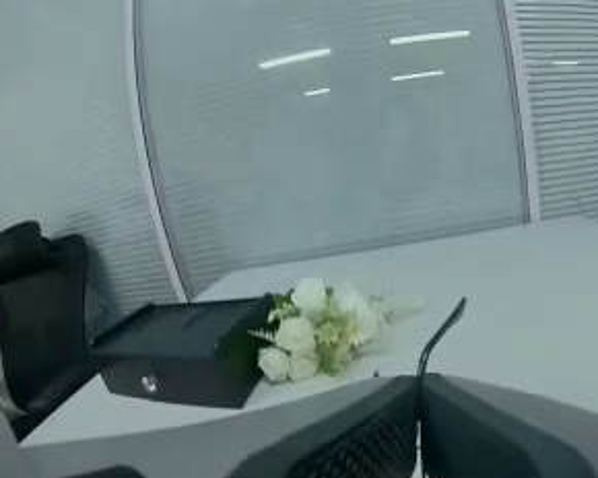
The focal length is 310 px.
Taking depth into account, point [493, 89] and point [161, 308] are 87.0 cm apart.
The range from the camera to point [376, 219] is 81.8 cm.
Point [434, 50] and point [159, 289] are 110.5 cm apart.
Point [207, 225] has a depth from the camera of 97.5 cm.
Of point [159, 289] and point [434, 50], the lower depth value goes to point [434, 50].
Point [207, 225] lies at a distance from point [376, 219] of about 50.1 cm.
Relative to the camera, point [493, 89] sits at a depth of 63.6 cm.
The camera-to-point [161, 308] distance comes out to 53.1 cm.
